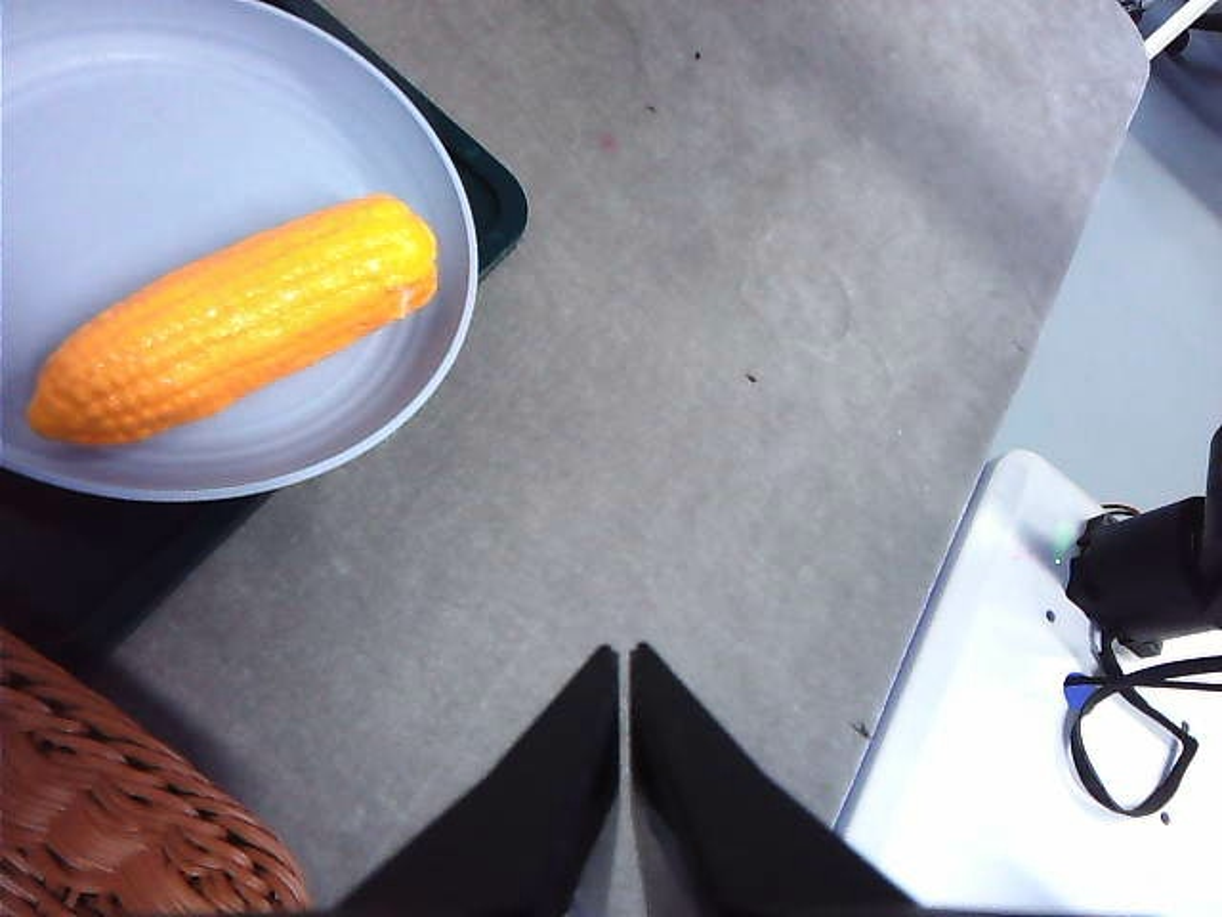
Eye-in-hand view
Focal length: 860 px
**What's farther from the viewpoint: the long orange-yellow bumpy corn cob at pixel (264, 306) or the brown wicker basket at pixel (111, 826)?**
It's the long orange-yellow bumpy corn cob.

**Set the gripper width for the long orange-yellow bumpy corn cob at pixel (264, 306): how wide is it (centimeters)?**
Roughly 4.7 centimeters.

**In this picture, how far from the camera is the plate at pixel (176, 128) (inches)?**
About 13.1 inches.

